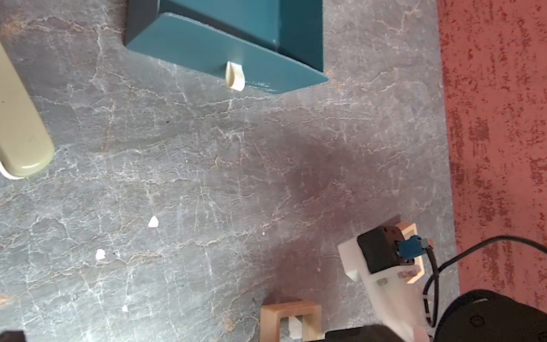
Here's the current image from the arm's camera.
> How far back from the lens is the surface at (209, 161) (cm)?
About 32.1 centimeters from the camera.
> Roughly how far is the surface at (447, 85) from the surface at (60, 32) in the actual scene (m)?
Somewhere around 0.760 meters.
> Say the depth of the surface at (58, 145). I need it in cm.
The camera is 22.1 centimeters from the surface at (58, 145).
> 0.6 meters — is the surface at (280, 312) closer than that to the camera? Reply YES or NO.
YES.
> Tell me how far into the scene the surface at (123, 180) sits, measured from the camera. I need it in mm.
Approximately 257 millimeters.
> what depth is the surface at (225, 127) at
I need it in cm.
Roughly 33.8 centimeters from the viewpoint.
